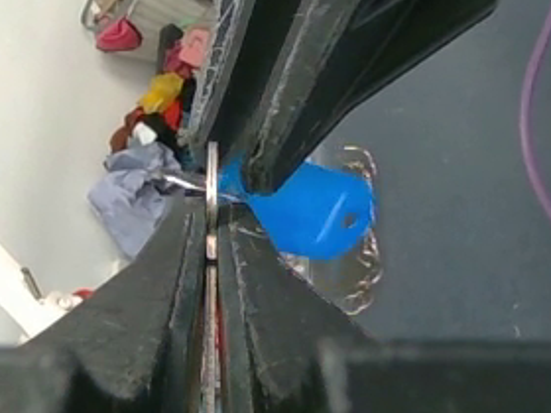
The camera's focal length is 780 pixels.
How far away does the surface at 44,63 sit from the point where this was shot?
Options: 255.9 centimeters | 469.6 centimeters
255.9 centimeters
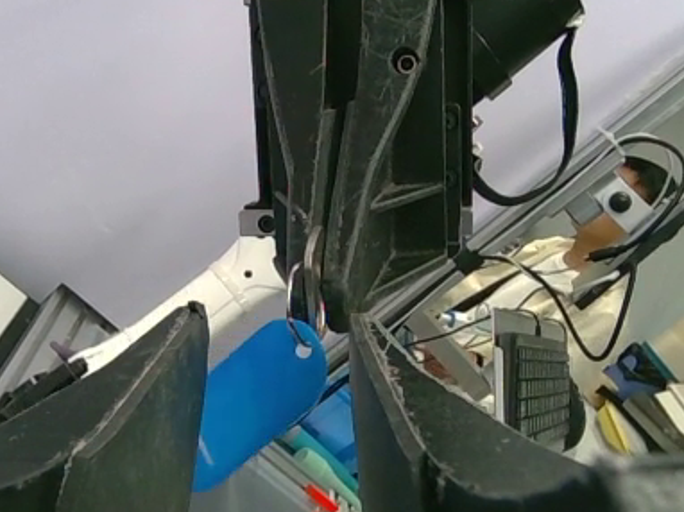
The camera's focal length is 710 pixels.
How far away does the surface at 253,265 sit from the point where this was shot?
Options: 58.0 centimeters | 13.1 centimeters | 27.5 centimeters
58.0 centimeters
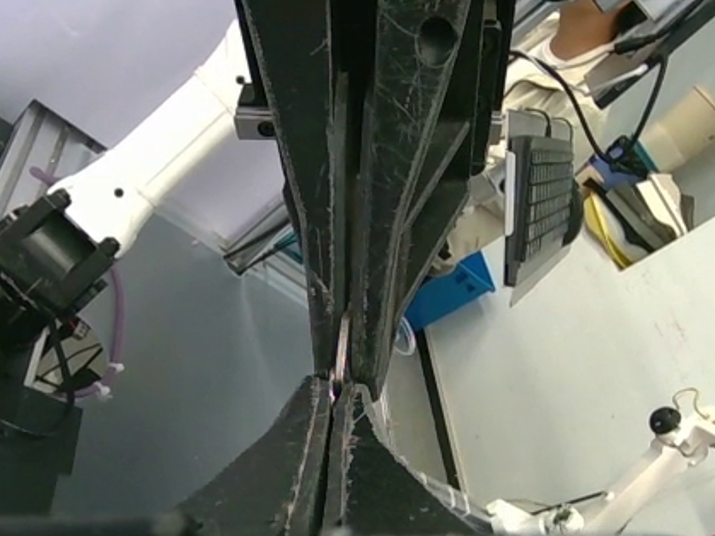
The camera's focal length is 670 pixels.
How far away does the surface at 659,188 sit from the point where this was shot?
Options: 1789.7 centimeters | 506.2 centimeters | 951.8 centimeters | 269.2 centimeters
269.2 centimeters
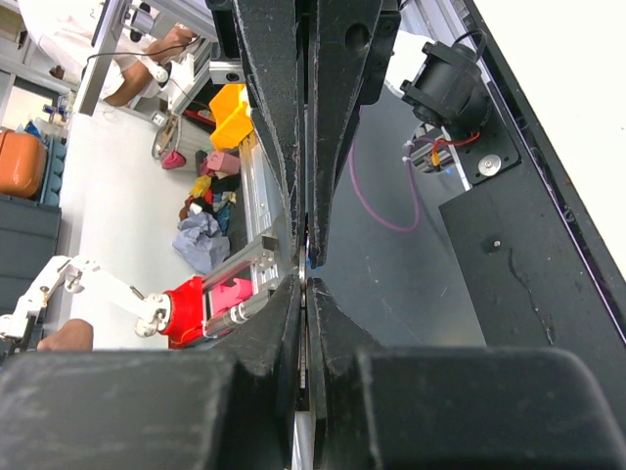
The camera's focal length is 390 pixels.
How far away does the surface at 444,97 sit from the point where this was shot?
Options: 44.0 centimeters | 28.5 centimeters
44.0 centimeters
